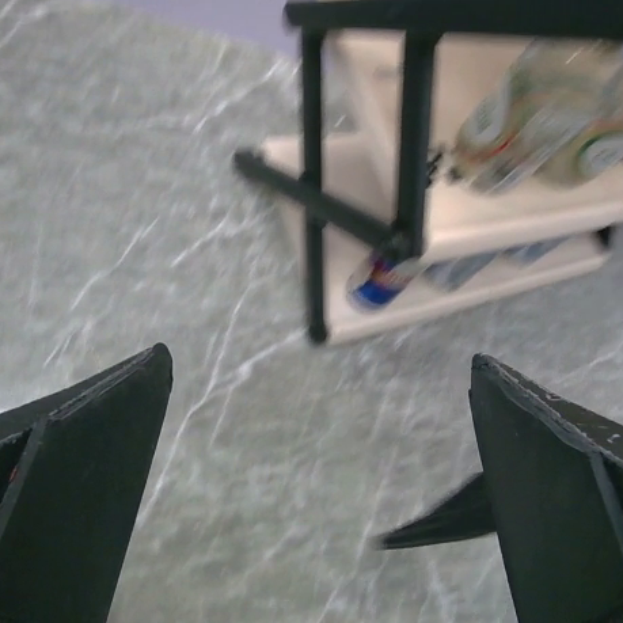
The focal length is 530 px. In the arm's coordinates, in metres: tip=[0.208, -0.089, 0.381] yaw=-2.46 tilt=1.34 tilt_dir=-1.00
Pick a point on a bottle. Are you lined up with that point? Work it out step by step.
Bottle: pixel (546, 103)
Going straight down, the gripper lands at: (164, 485)
Error right in the image: about 0.171 m
Error up in the image: about 0.214 m
Image right, in the arm's axes = (cos(yaw), sin(yaw)) = (cos(-2.46), sin(-2.46)) = (-0.777, -0.630)
Image up, in the arm's axes = (-sin(yaw), cos(yaw)) = (0.630, -0.777)
Move = error right * image right + error up * image up = 0.171 * (-0.777, -0.630) + 0.214 * (0.630, -0.777) = (0.002, -0.274) m
Target = tip + move = (0.208, -0.089) + (0.002, -0.274) = (0.210, -0.363) m
Distance to move = sqrt(0.002^2 + (-0.274)^2) = 0.274 m
Lined up (within 0.02 m)? 0.274 >= 0.02, so no
